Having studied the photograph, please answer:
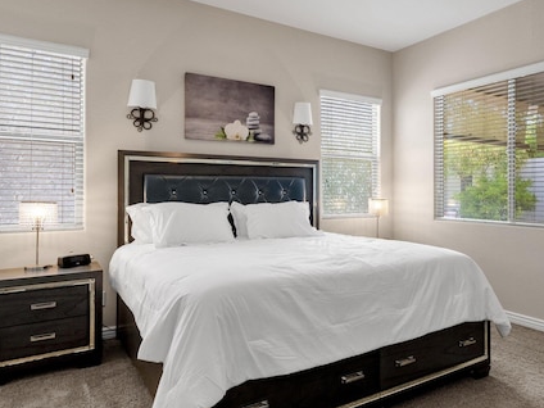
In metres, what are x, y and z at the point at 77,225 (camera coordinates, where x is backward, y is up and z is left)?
(-3.57, -0.16, 1.53)

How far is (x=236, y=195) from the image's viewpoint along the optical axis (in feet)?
13.2

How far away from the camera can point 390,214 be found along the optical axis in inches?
202

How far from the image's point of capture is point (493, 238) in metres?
3.89

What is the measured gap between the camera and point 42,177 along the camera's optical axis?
346 centimetres

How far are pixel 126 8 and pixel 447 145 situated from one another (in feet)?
11.1

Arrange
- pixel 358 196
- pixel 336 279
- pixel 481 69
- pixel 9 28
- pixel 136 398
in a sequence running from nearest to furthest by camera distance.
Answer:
pixel 336 279
pixel 136 398
pixel 9 28
pixel 481 69
pixel 358 196

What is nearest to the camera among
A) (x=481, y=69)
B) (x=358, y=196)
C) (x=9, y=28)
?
(x=9, y=28)

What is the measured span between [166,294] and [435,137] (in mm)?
3584

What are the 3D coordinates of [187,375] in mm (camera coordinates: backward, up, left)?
(-1739, -675, 323)

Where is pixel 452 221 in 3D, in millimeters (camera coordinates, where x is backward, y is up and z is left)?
(-4329, -186, -1941)

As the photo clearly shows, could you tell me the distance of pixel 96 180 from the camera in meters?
3.60

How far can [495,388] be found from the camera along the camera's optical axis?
2456mm

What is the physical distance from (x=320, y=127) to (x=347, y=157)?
20.0 inches

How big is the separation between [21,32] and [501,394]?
4113 millimetres

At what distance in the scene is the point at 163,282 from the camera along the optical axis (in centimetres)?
213

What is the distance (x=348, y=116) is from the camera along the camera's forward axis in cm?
487

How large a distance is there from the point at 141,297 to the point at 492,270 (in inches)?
127

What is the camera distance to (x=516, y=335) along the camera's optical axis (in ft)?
11.0

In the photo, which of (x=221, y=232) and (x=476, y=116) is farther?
(x=476, y=116)

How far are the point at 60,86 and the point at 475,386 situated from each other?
12.1 feet

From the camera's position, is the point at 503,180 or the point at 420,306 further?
the point at 503,180

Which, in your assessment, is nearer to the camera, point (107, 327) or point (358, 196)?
point (107, 327)
